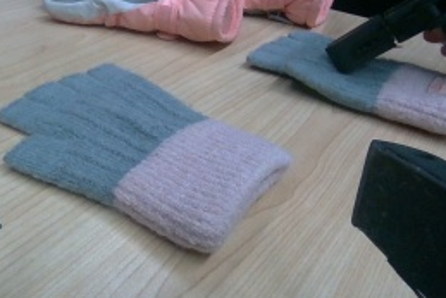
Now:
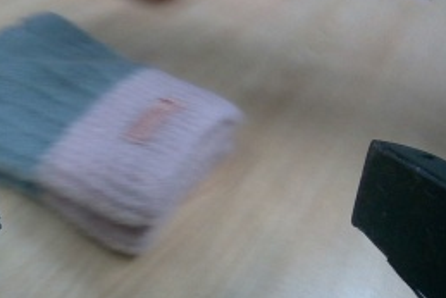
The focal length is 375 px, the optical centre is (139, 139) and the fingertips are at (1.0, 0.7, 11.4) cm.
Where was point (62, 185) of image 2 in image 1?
[139, 209]
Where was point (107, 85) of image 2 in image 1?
[170, 128]
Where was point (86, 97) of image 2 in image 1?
[152, 137]
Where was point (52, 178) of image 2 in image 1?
[129, 204]
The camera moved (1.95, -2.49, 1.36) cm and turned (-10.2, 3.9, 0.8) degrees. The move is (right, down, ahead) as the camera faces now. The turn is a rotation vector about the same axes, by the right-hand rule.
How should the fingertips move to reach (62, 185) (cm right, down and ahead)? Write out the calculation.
In image 1: (139, 209)
Lens distortion: small
Corrected for the turn = (139, 209) rotated by (10.2, -3.9, -0.8) degrees = (114, 142)
Shift in x = 114 - 62 = 52 px
Pixels from centre = 114 - 139 = -25 px
Depth = (focal length × move right - pixels from centre × move ahead) / shift = (375 × 1.95 - (-25) × 1.36) / 52 = (731.25 - (-34)) / 52 = 765.25 / 52 = 14.7 cm
Right of the camera = (x - centre x) × depth / focal length = (62 - 139) × 14.7 / 375 = -3.0 cm
Down from the camera = (y - centre y) × depth / focal length = (185 - 139) × 14.7 / 375 = 1.8 cm
From the fingertips = (right, down, depth) - fingertips = (-3.0, 1.8, 14.7) - (1.0, 0.7, 11.4) = (-4.0, 1.1, 3.3) cm
Between the fingers? no
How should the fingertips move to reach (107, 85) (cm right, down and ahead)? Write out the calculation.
In image 1: (170, 128)
Lens distortion: small
Corrected for the turn = (170, 128) rotated by (10.2, -3.9, -0.8) degrees = (144, 60)
Shift in x = 144 - 107 = 37 px
Pixels from centre = 144 - 139 = 5 px
Depth = (focal length × move right - pixels from centre × move ahead) / shift = (375 × 1.95 - 5 × 1.36) / 37 = (731.25 - 6.8) / 37 = 724.45 / 37 = 19.6 cm
Right of the camera = (x - centre x) × depth / focal length = (107 - 139) × 19.6 / 375 = -1.7 cm
Down from the camera = (y - centre y) × depth / focal length = (85 - 139) × 19.6 / 375 = -2.8 cm
From the fingertips = (right, down, depth) - fingertips = (-1.7, -2.8, 19.6) - (1.0, 0.7, 11.4) = (-2.7, -3.5, 8.2) cm
Between the fingers? no
